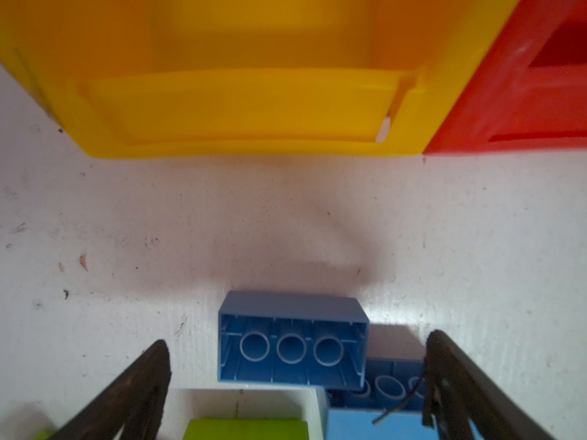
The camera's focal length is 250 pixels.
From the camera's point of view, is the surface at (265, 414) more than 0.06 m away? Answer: yes
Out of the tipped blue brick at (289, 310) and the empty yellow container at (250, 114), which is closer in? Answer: the empty yellow container
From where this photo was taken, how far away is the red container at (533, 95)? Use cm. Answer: 7.5 cm
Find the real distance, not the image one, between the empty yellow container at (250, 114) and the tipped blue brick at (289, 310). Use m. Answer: 0.077 m
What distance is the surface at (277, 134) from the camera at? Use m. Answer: 0.082 m
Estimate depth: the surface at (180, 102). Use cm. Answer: 7.3 cm
